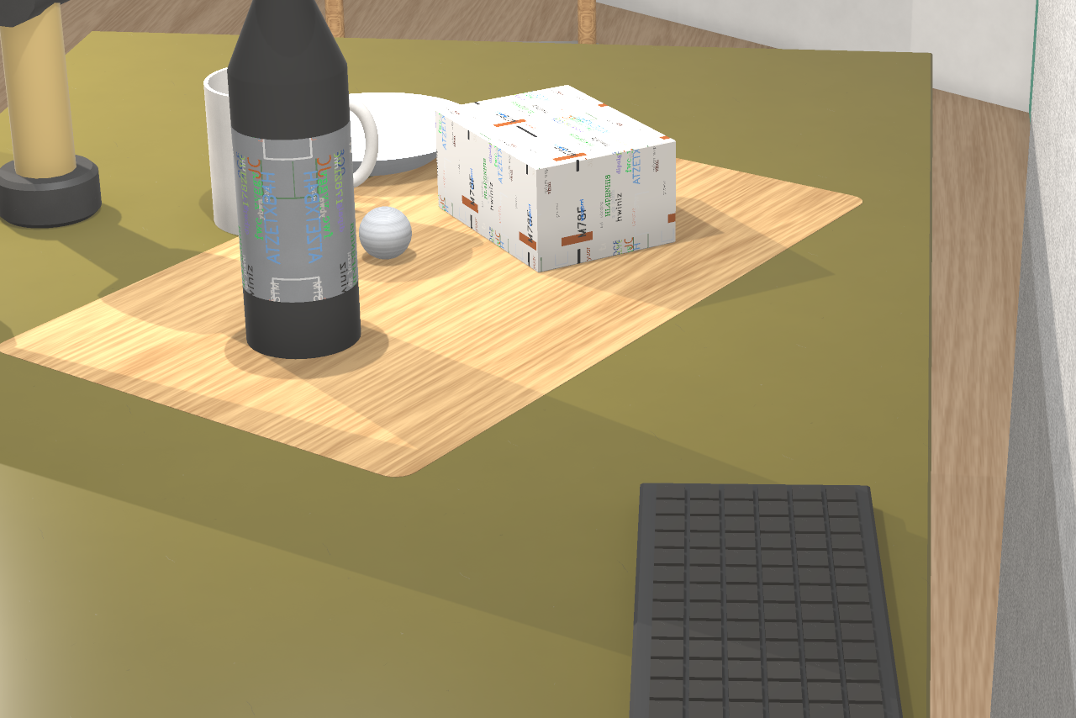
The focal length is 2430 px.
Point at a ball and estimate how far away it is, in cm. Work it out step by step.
Pixel: (385, 233)
Edge pixels: (385, 206), (385, 259)
Size in pixels = 259 - 206 = 53 px
True size ~ 3.7 cm
Depth = focal length * true size / size in pixels = 2430 * 3.7 / 53 = 169.6 cm
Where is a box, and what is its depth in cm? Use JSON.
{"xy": [556, 176], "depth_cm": 168.7}
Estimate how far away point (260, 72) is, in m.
1.506
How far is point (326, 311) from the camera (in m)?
1.571
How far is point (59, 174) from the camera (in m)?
1.809
